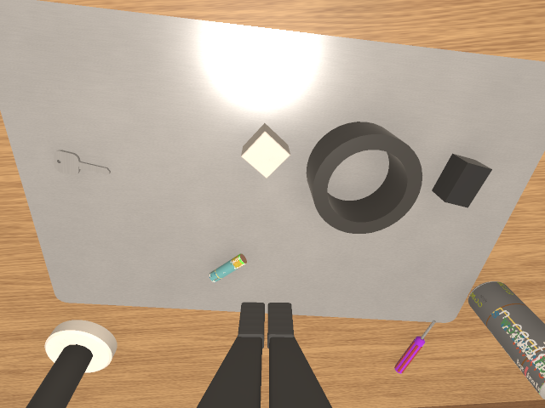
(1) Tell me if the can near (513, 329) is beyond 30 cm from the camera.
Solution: yes
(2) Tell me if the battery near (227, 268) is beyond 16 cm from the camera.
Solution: yes
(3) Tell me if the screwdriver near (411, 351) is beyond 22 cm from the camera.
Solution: yes
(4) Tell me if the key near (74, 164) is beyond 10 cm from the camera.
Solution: yes
